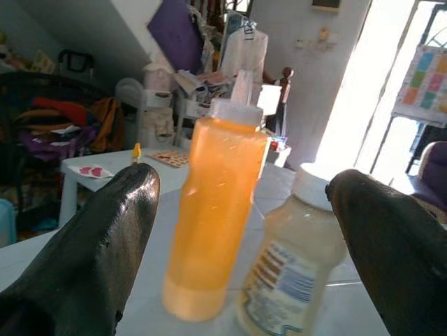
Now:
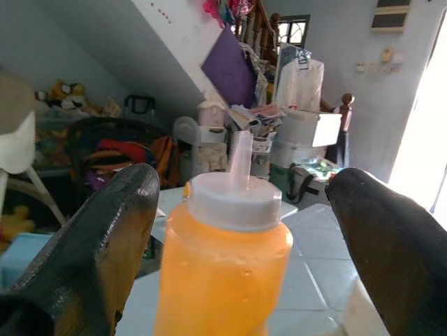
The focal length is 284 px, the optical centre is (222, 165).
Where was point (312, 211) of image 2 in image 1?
hidden
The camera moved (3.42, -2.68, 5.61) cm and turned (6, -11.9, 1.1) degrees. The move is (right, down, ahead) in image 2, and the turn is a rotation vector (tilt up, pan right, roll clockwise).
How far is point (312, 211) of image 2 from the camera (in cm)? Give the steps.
Same point in image 1: hidden, so can't triangulate
Estimated depth ≈ 58.8 cm
